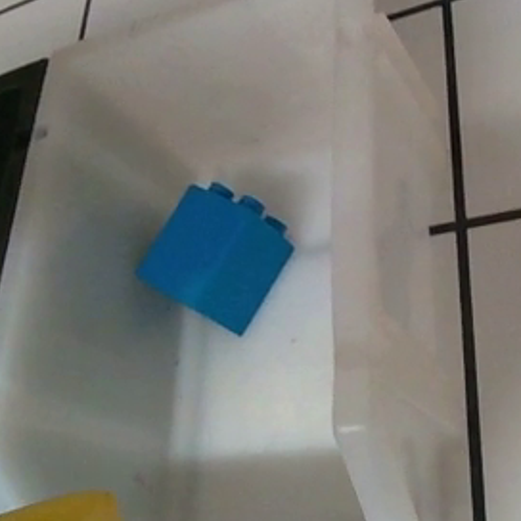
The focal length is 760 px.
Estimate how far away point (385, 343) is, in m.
0.175
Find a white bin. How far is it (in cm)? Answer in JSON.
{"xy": [269, 462], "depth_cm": 24.9}
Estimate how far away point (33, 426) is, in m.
0.214
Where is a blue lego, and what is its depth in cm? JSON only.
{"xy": [219, 255], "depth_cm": 25.2}
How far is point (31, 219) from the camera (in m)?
0.233
